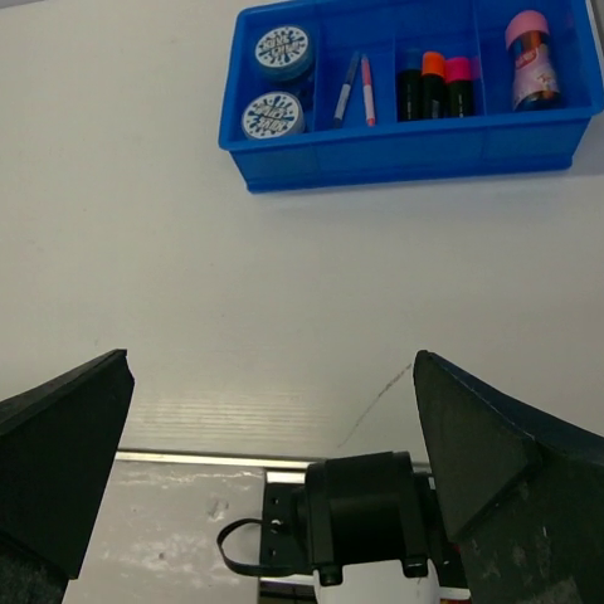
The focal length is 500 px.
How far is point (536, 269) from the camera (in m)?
0.457
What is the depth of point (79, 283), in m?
0.569
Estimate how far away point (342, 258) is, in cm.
50.6
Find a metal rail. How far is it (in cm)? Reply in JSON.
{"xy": [204, 461], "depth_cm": 45.8}
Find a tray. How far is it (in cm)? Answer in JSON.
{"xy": [418, 165], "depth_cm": 49.2}
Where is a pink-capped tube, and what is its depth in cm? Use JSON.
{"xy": [530, 61], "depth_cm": 48.6}
